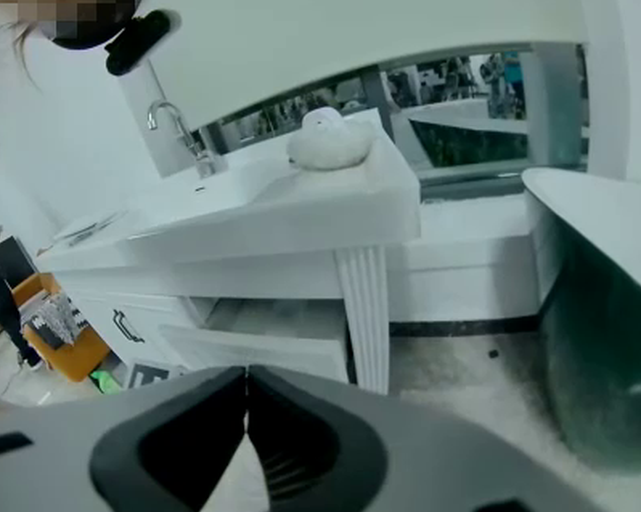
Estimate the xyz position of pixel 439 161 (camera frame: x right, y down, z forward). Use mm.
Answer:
(718, -535, 1376)

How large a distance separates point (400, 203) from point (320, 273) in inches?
5.08

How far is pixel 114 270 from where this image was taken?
1.208ft

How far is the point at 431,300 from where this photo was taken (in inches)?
34.52

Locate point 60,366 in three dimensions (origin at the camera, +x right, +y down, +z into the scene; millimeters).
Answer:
(-1128, 552, 636)

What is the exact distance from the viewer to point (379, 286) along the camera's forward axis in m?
0.268

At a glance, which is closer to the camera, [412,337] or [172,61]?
[172,61]

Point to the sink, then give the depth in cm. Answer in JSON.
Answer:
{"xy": [262, 214], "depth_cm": 20.5}

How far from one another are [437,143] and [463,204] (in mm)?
630

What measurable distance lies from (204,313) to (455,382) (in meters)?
0.899

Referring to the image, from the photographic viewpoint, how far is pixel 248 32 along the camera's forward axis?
58.6 cm

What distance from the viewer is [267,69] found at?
65.8 cm

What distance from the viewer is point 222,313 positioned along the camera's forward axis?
46.0 cm

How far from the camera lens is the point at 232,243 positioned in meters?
0.229

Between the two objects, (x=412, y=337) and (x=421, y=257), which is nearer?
(x=421, y=257)

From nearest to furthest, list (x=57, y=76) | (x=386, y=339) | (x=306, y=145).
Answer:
(x=386, y=339) → (x=306, y=145) → (x=57, y=76)

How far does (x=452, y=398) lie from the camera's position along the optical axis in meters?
0.795

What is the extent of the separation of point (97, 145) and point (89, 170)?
0.626 feet
